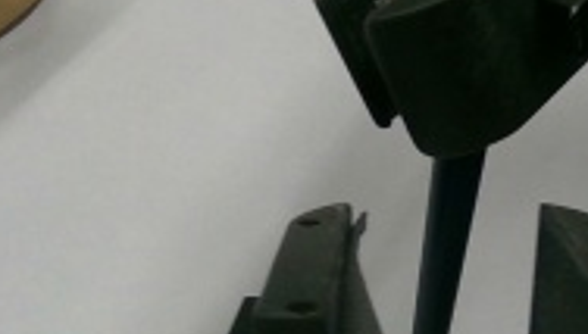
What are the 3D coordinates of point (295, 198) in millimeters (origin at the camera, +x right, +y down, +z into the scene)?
(1, 11, 228)

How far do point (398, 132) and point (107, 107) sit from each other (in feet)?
0.351

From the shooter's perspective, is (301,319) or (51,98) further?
(51,98)

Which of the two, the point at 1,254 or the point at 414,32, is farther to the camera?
the point at 1,254

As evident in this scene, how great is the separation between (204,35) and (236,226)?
0.311ft

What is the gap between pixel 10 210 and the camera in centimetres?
23.4

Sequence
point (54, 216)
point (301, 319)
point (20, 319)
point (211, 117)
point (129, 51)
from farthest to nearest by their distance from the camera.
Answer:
point (129, 51) > point (211, 117) > point (54, 216) > point (20, 319) > point (301, 319)

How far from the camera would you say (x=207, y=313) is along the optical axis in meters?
0.203

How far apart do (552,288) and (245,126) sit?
17.0 centimetres

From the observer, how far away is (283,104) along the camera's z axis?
0.840 ft

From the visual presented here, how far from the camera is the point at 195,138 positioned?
0.248 meters

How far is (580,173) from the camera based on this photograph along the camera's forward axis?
0.743 ft

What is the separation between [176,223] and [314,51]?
0.092 metres

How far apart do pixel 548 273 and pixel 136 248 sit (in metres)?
0.154

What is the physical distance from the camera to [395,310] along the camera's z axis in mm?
199

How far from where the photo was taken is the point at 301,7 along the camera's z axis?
0.955 ft

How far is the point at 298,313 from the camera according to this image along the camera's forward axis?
2.91 inches

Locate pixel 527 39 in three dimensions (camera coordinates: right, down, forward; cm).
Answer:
(2.7, -1.5, 7.8)

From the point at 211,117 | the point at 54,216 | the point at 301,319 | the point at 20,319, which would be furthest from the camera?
the point at 211,117

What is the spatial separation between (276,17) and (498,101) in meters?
0.218

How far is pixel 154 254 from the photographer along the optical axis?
0.218m

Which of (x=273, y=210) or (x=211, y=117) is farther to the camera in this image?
(x=211, y=117)

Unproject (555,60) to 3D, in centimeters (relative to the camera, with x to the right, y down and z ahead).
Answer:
(3.2, -1.3, 8.2)
